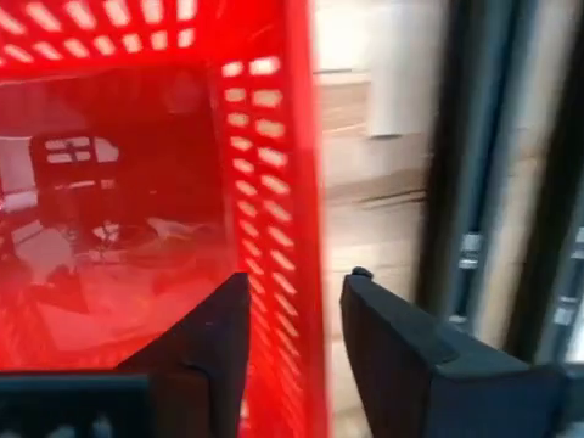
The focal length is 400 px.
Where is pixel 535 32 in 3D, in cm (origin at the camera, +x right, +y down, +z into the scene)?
(7.9, -6.1, 13.4)

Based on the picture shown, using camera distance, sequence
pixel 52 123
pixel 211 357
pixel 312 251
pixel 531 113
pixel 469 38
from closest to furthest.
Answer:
pixel 211 357 < pixel 312 251 < pixel 52 123 < pixel 469 38 < pixel 531 113

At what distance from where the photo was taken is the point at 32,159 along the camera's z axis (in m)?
0.113

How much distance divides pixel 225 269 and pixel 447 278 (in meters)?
0.088

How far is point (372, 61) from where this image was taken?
136 mm

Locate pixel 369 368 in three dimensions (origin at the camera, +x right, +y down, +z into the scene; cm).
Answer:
(1.7, 3.2, 8.7)

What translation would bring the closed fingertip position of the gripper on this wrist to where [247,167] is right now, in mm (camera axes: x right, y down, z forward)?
(-15, -33, 2)

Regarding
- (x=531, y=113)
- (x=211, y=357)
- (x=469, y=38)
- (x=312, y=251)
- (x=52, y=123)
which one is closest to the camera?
(x=211, y=357)

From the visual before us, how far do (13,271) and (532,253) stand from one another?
21.1 centimetres

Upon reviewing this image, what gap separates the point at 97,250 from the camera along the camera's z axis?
12.7 cm

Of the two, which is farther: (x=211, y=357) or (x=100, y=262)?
(x=100, y=262)

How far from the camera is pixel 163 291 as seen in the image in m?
0.137

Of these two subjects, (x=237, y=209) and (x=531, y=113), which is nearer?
(x=237, y=209)

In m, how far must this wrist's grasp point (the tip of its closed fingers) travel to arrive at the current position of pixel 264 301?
0.016

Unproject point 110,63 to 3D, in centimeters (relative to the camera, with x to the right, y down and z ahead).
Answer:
(-5.2, -4.4, 10.8)

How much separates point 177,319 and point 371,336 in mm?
83

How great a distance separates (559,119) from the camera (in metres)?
0.165

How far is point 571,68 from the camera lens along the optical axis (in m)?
0.158

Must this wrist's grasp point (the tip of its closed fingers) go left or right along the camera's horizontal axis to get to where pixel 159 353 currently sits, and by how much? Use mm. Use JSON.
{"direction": "left", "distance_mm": 23}

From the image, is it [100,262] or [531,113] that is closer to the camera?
[100,262]

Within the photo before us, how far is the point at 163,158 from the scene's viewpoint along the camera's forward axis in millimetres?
122

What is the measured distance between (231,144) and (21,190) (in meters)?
0.067

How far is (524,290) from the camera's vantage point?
0.637 feet

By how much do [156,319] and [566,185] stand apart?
171mm

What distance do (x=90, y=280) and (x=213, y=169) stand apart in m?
0.057

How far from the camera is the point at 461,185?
0.489 feet

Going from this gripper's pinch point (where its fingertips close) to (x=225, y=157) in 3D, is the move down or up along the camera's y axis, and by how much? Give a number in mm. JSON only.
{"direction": "up", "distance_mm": 38}
